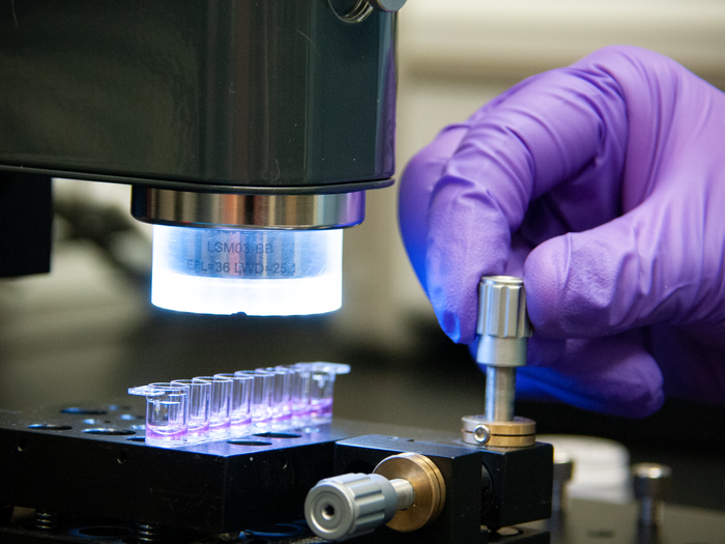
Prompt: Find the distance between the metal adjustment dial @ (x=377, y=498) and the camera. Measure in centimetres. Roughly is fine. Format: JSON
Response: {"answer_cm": 22}

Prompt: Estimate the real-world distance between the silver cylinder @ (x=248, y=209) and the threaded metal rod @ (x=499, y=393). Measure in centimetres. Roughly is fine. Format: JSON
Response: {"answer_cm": 6}

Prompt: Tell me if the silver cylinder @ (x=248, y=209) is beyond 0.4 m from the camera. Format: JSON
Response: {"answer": false}

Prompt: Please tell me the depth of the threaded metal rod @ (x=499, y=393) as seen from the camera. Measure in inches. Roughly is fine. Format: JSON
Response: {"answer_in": 10}

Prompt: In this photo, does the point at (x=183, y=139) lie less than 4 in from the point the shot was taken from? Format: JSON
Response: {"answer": false}

